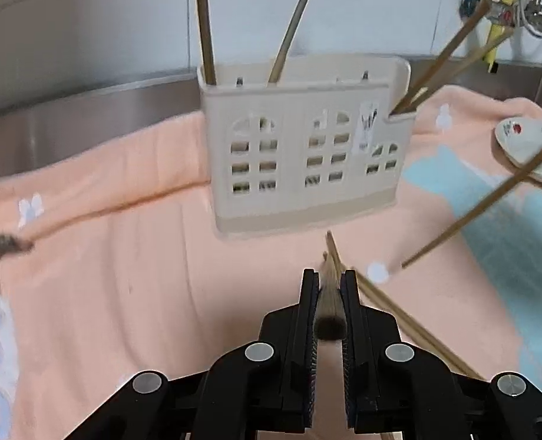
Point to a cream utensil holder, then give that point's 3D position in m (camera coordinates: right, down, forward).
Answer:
(305, 144), at (0.027, -0.060, 0.284)

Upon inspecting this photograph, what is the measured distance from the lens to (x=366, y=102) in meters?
0.271

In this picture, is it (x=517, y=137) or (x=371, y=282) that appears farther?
(x=517, y=137)

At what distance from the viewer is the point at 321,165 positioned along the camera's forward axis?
0.992ft

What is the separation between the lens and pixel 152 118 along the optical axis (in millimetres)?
348

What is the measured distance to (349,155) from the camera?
12.01 inches

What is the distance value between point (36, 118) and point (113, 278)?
181 mm

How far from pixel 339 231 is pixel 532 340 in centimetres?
20.7

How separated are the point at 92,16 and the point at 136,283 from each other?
0.832 ft

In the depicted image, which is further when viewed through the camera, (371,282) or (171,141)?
(171,141)

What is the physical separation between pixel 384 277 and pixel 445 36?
369 mm

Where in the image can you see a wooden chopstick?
[329,310]

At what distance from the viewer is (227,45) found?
0.354m

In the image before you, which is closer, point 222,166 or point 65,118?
point 222,166

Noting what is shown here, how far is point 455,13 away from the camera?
1.326 feet

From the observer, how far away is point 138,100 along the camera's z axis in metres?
0.332

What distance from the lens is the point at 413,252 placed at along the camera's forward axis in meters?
0.318

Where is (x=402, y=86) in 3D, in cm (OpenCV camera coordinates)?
(12.7, -13.0, 32.1)

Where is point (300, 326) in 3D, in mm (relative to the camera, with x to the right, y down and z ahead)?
(7, 28, 94)
